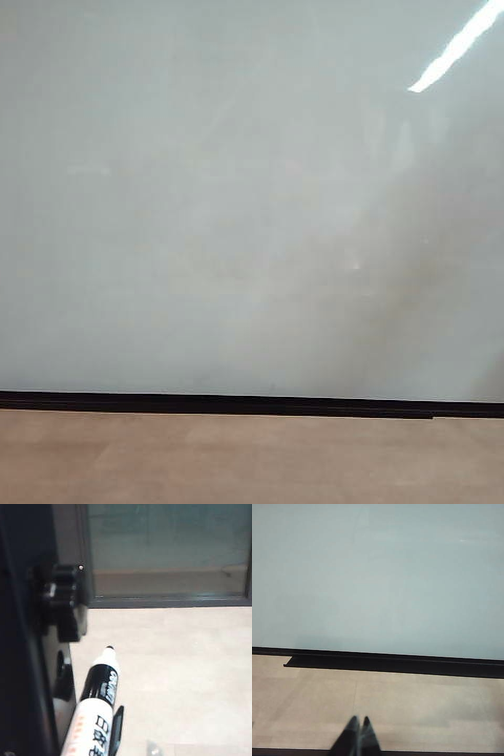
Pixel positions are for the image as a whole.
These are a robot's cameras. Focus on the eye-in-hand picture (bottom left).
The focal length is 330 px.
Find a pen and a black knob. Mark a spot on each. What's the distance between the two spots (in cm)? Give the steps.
Pen: at (89, 742), depth ≈ 10.5 cm
Black knob: at (63, 601), depth ≈ 8.6 cm
Gap in the image plane ≈ 4.3 cm
Depth gap = 10.5 - 8.6 = 1.9 cm
Distance = sqrt(gap in the image plane^2 + depth gap^2) = sqrt(4.3^2 + 1.9^2) = 4.7 cm
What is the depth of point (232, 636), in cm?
180.8
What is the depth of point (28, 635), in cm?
8.4
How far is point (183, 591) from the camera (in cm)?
208.6
